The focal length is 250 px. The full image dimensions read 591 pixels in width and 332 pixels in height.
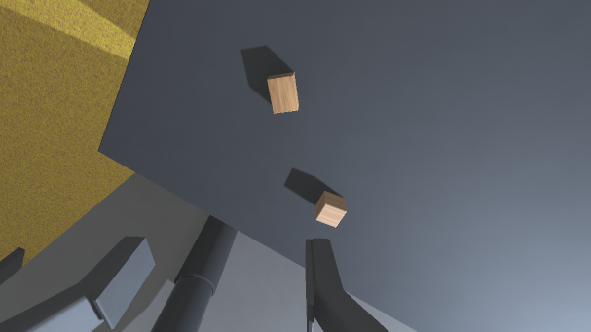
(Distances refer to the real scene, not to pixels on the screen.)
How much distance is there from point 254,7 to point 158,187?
61.4 centimetres

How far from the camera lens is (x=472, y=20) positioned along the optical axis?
28.3 centimetres

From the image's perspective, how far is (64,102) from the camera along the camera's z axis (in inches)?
52.99

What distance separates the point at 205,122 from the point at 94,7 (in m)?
1.253

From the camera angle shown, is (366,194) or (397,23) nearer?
(397,23)

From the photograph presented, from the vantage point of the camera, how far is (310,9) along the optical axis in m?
0.287

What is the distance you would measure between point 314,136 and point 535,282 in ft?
1.686

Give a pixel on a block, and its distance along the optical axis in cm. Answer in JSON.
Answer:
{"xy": [283, 92], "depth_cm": 31.3}

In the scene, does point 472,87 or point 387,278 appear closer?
point 472,87

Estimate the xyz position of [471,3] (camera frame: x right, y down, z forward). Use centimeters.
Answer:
(19.0, -17.6, 27.5)

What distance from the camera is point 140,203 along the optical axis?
65.5cm

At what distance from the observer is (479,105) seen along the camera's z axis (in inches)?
12.91

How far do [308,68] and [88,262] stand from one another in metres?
0.567

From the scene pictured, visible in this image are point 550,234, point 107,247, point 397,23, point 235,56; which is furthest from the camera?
point 107,247

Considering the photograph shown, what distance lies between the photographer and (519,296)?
1.655 ft

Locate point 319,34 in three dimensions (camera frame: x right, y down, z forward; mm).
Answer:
(29, -156, 299)

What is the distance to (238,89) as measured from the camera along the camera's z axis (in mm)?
337

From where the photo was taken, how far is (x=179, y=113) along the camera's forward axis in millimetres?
359
